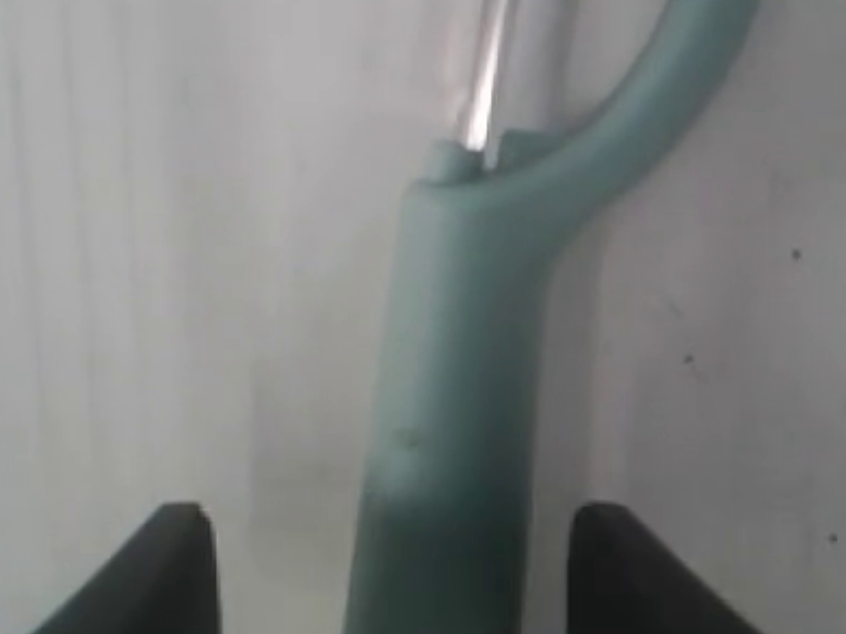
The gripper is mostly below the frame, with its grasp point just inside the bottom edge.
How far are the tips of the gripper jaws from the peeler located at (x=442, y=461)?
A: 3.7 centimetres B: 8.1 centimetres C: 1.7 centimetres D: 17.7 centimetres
C
